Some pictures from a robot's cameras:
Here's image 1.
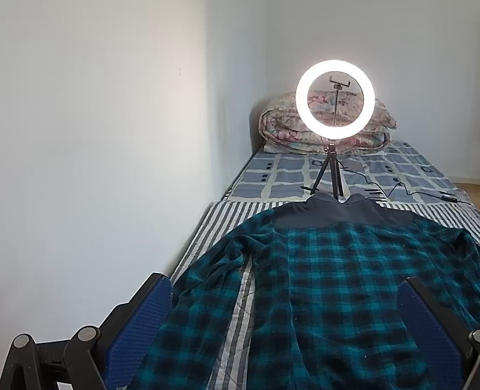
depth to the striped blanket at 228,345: 42.7 cm
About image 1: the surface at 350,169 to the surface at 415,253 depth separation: 63.8 cm
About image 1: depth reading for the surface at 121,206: 47.5 cm
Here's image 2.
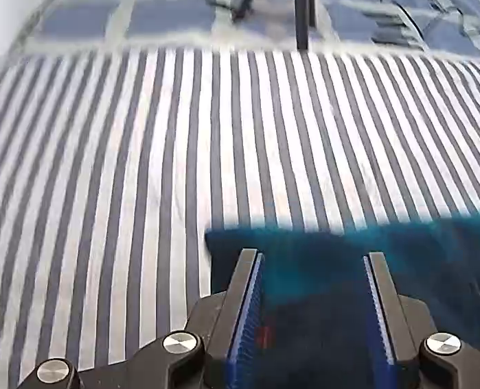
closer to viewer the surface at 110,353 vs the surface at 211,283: The surface at 110,353
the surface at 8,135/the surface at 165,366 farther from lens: The surface at 8,135
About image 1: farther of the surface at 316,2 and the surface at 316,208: The surface at 316,2
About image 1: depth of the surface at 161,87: 56.5 cm
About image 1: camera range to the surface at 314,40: 164.8 cm
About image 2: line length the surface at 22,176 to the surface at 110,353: 18.3 cm
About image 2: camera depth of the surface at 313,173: 38.9 cm
